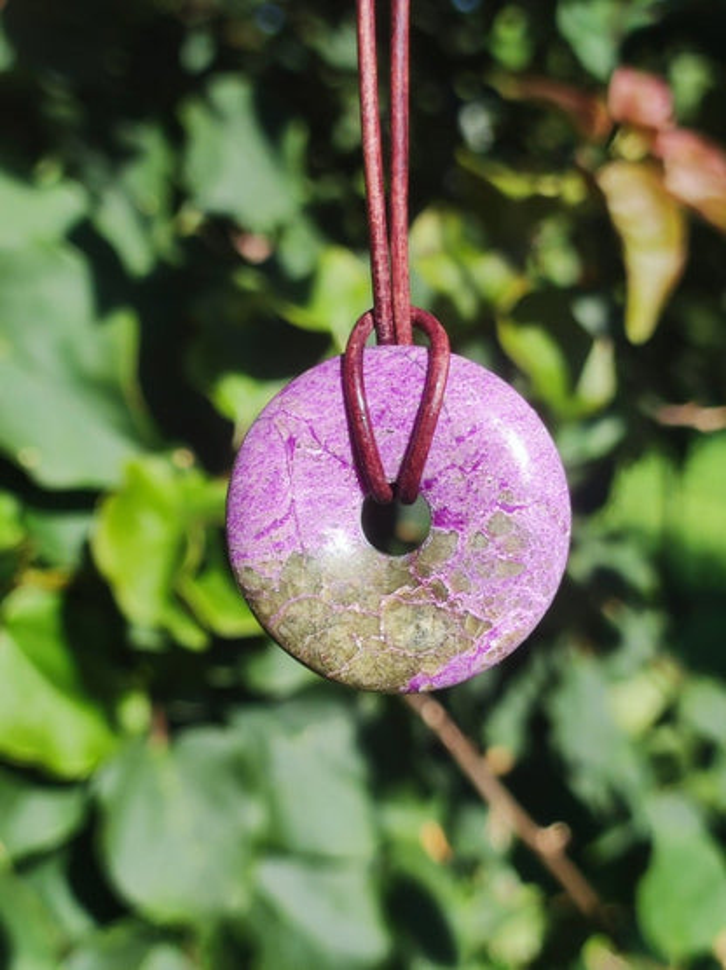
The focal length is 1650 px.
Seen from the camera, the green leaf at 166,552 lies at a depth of 13.2 inches.
